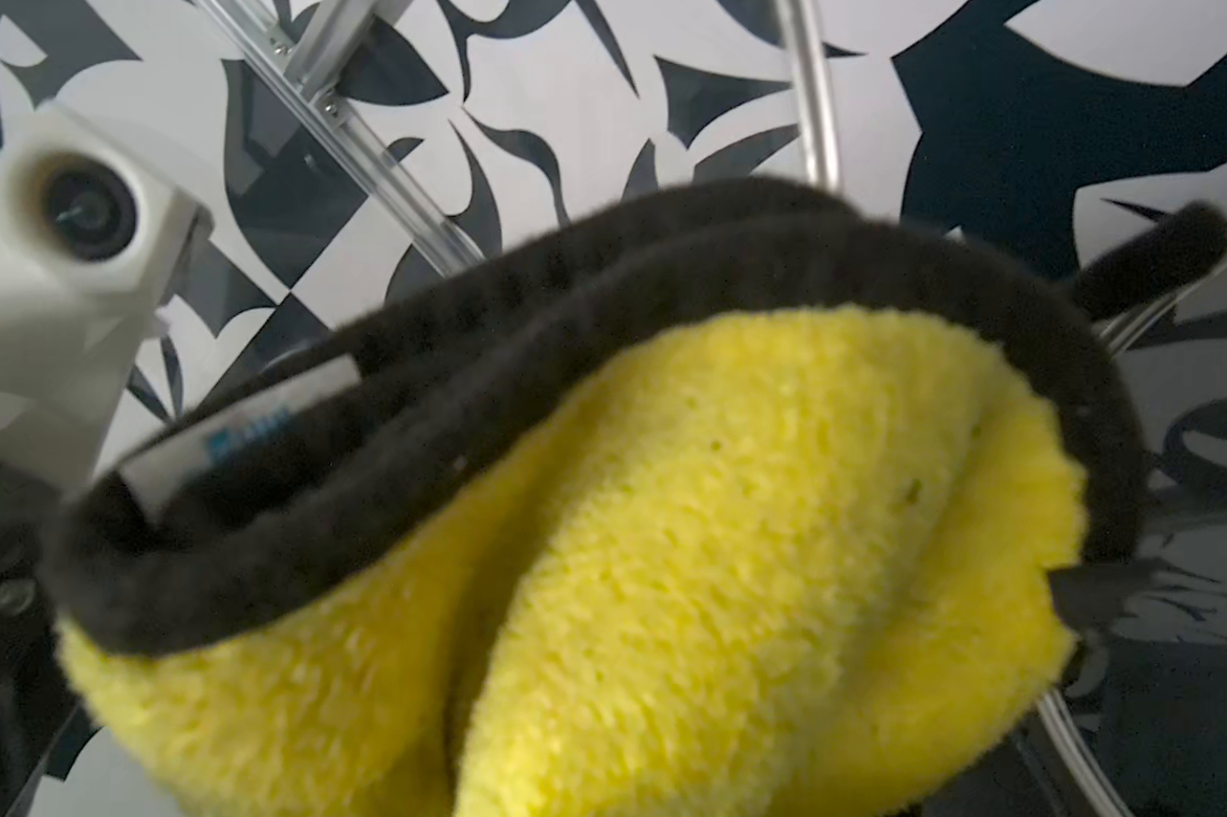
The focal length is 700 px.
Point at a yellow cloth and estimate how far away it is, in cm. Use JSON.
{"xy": [582, 734], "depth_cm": 6.0}
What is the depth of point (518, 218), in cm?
66.1
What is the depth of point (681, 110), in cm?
48.0
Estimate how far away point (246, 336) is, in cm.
65.8
